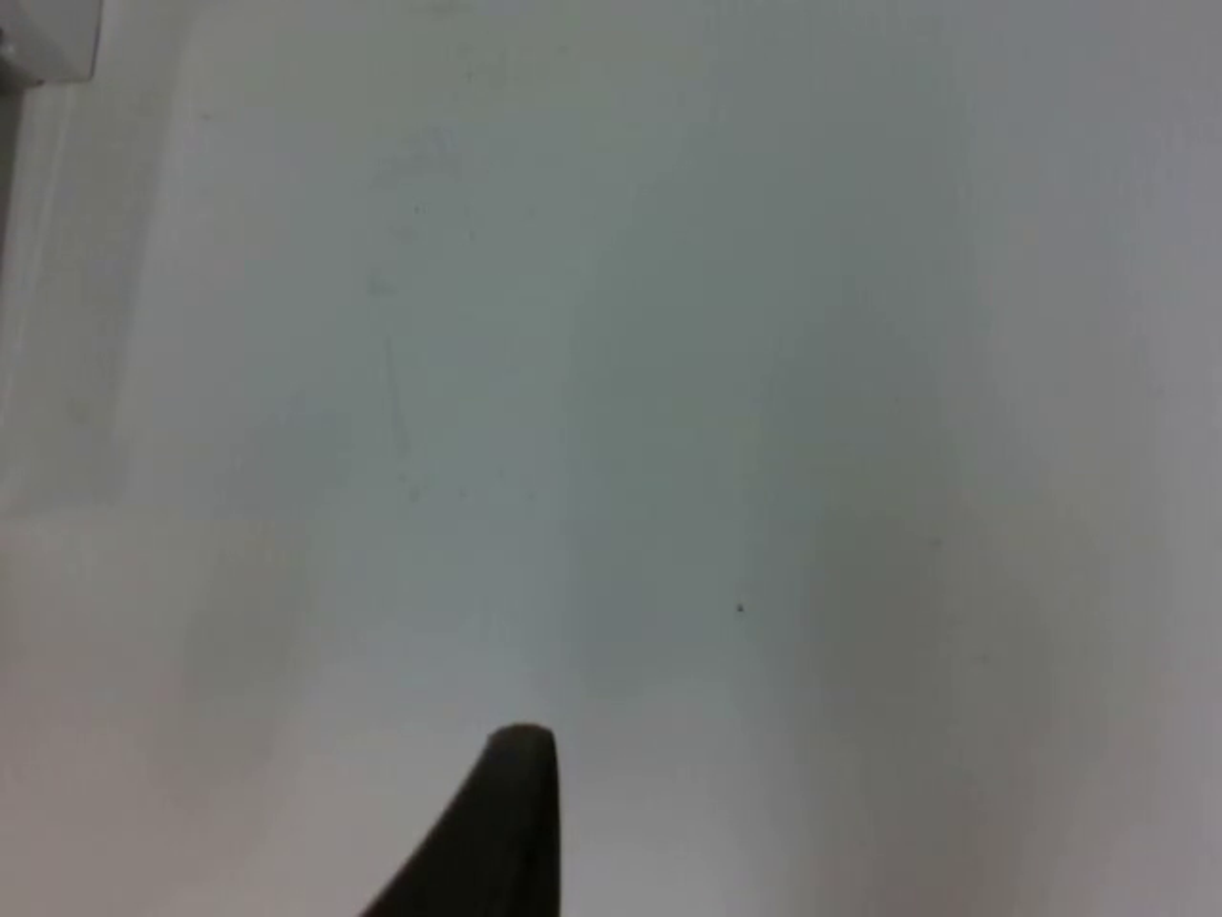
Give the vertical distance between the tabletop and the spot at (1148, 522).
0.0 centimetres
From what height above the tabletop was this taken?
35.8 centimetres
